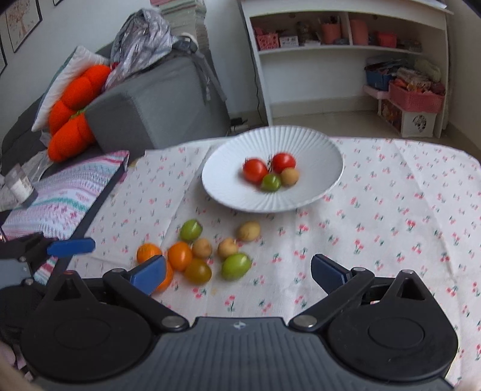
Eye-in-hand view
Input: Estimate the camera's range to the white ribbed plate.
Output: 315 millimeters
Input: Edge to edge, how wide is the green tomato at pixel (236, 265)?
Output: 36 millimeters
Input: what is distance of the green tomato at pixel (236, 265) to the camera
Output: 237 millimeters
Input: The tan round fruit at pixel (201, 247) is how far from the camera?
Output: 267 millimeters
